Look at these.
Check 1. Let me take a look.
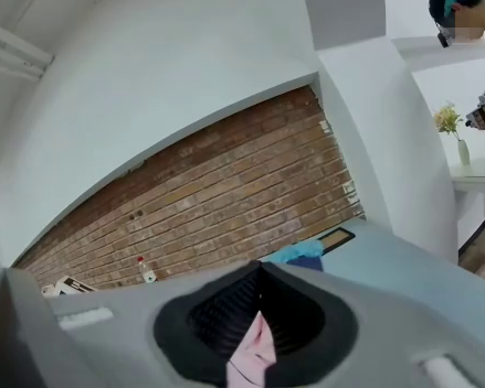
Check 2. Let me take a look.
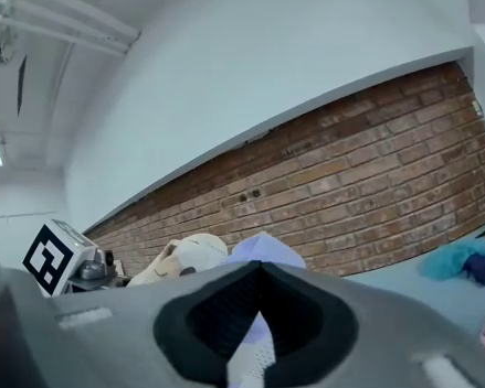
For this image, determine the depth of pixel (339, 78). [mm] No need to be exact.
401 millimetres
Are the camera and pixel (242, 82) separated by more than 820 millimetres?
No
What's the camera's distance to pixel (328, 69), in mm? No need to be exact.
412 millimetres
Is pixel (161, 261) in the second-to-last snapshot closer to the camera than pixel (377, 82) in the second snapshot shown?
No
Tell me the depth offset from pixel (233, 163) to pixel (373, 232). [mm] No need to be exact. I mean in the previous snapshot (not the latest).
-239 millimetres
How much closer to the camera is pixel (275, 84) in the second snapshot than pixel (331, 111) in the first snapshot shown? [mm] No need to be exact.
102 millimetres
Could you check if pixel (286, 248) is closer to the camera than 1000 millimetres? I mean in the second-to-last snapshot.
Yes
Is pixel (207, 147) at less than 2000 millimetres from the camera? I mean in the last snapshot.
Yes
